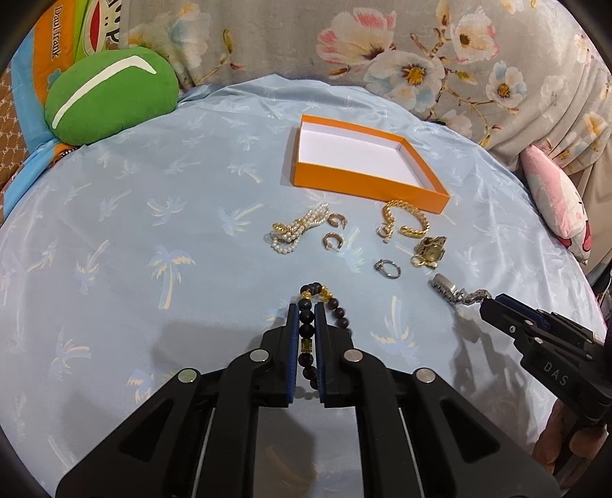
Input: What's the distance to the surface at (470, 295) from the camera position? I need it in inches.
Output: 6.7
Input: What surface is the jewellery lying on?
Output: A light blue sheet with a palm tree pattern
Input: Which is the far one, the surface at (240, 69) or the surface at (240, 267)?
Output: surface at (240, 69)
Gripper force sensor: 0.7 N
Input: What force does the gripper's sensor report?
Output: The gripper's force sensor reads 0.7 N.
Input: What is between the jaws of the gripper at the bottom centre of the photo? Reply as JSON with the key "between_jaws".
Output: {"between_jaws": "black beaded bracelet"}
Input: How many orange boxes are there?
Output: One box
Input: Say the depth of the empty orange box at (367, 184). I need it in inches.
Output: 10.2
